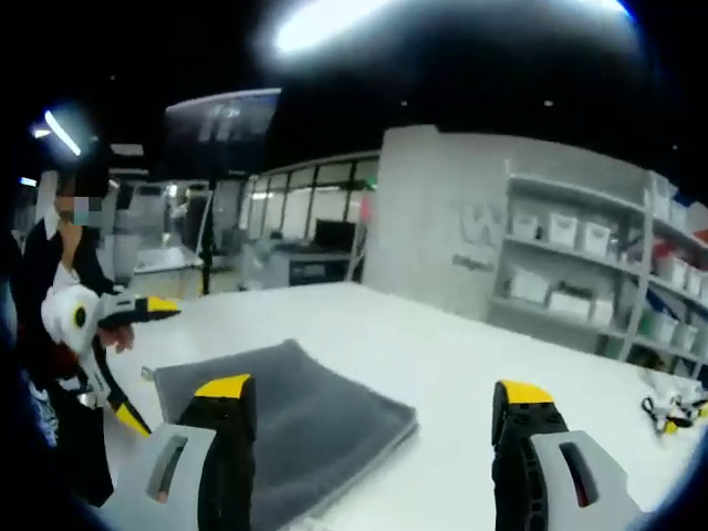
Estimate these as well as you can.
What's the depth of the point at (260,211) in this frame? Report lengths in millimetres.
Estimated at 5565 mm.
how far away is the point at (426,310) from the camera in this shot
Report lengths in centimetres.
Depth: 101.2 cm.
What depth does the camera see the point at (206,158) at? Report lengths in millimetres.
Somewhere near 623 mm.
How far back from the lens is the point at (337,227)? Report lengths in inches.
I'd say 153.5 in.
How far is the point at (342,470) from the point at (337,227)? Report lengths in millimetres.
The distance is about 3865 mm.
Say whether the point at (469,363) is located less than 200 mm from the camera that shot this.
No
